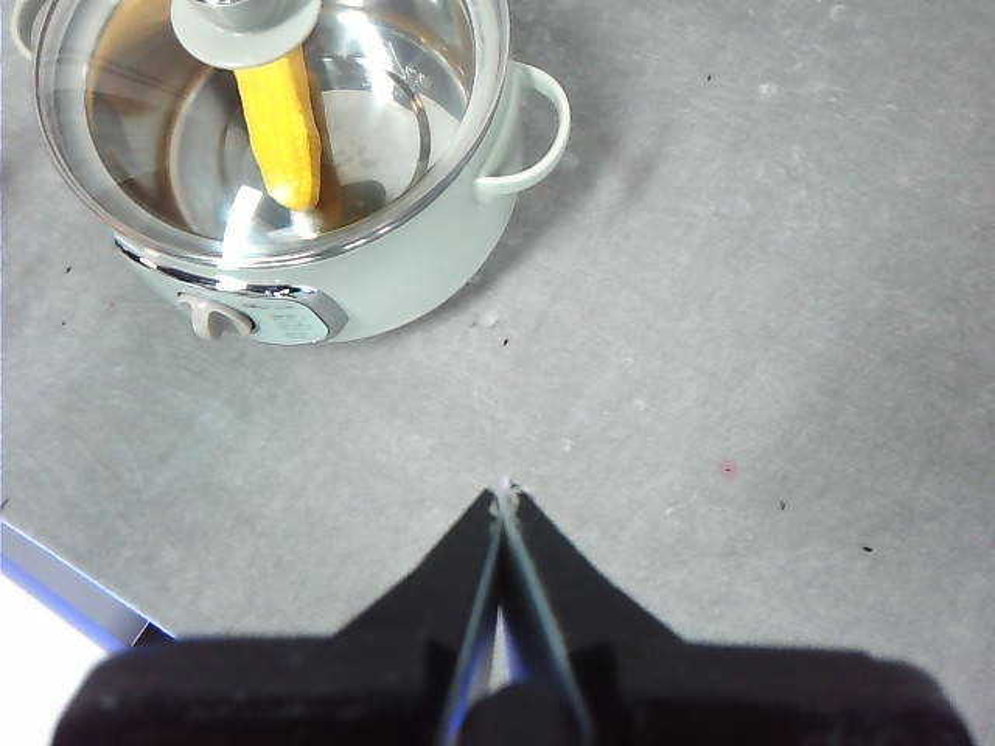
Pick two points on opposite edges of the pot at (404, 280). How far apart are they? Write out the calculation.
True size ≈ 22.8 cm
Edge pixels: (61, 173), (551, 173)
Size in the image = 551 - 61 = 490 px
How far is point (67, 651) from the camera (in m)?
0.416
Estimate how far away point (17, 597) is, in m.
0.422
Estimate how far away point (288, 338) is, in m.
0.395
